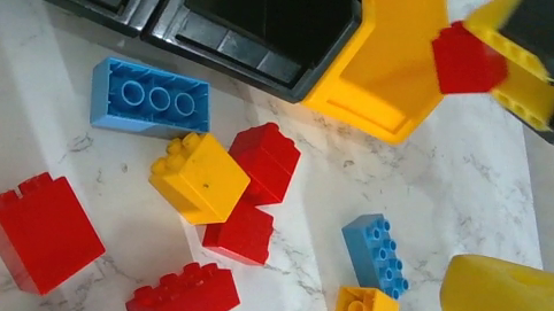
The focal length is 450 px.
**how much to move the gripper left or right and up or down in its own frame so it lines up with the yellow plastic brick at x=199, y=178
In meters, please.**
Left: 0.010 meters, then down: 0.062 meters.

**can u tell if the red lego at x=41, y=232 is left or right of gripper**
Left.

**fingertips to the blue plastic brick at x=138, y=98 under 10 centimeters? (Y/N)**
N.

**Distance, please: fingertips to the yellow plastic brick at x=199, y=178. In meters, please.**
0.140 meters.

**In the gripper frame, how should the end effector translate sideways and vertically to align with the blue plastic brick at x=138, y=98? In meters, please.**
Left: 0.042 meters, then down: 0.027 meters.

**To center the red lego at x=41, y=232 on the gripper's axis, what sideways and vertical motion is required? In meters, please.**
Left: 0.071 meters, then down: 0.051 meters.

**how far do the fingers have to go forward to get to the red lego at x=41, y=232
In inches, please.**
2.7 inches.

